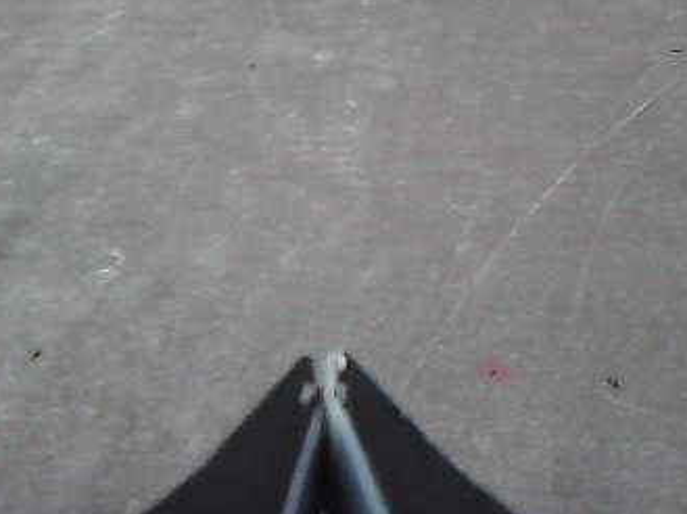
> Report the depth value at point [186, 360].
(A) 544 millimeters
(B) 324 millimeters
(B)
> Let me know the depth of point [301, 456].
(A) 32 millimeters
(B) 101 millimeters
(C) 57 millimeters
(B)
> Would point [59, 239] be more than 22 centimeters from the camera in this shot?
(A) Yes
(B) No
(A)
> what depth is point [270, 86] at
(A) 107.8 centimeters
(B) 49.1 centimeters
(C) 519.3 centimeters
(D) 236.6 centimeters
(B)
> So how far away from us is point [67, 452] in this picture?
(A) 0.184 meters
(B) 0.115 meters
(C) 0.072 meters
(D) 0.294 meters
(D)
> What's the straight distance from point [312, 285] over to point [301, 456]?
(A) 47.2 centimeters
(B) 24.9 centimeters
(B)
